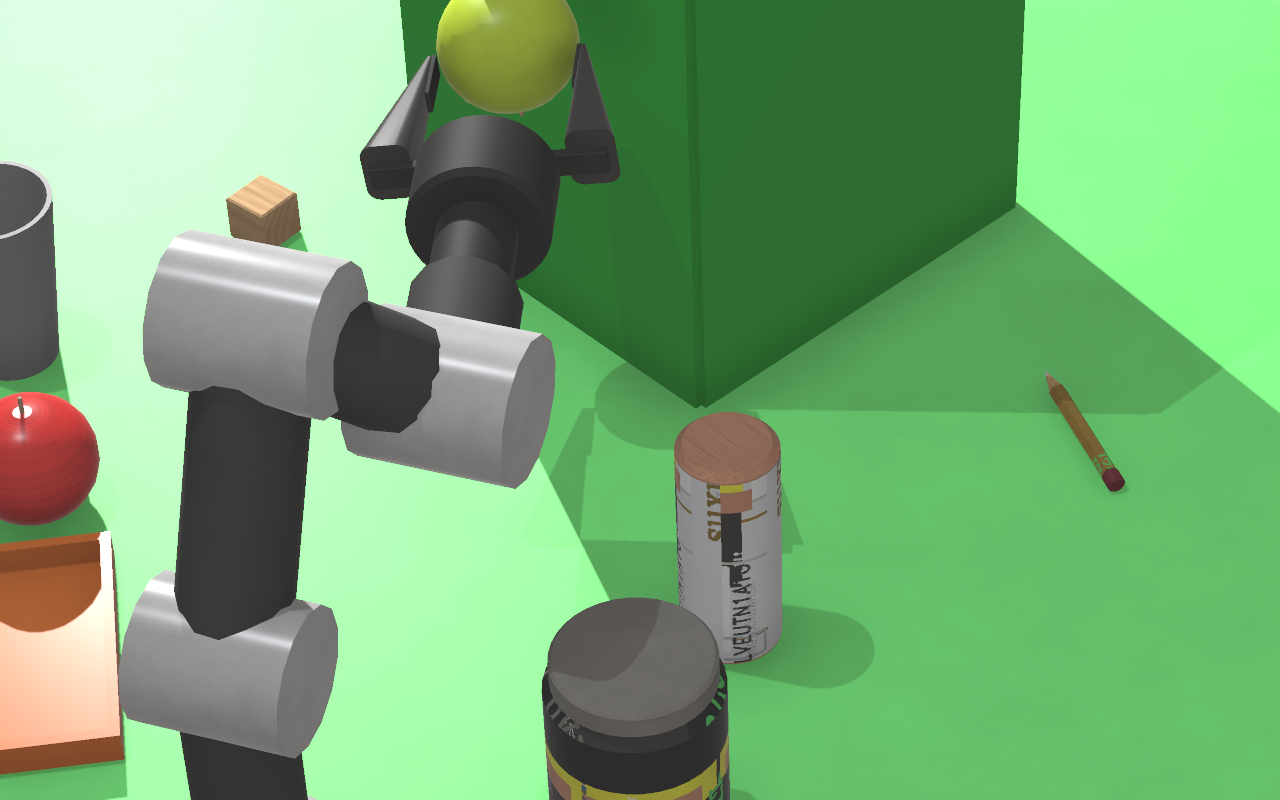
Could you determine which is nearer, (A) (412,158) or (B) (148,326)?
(B) (148,326)

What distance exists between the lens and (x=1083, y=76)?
2.29 m

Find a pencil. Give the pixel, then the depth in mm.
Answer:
(1085, 435), 2026 mm

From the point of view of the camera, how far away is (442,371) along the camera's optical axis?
166.2 cm

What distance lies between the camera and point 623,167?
78.83 inches

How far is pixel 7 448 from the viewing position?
6.454ft

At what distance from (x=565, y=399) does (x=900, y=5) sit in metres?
0.29

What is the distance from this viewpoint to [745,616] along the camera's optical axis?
6.200ft

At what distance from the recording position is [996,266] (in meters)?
2.15

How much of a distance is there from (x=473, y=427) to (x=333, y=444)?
16.06 inches

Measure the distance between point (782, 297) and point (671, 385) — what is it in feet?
0.26

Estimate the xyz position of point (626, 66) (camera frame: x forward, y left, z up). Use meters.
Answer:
(1.952, 0.007, 0.175)

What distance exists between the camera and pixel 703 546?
186.0 cm

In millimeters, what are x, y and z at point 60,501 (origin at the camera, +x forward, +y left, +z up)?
(1980, 308, -54)

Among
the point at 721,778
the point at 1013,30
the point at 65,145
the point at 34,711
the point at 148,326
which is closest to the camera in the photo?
the point at 148,326

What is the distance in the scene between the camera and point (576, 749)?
1.73m

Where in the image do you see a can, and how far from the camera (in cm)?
(730, 531), 184.9 cm

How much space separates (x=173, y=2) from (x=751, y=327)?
52.2 centimetres

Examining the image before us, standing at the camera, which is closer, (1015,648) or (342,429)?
(342,429)
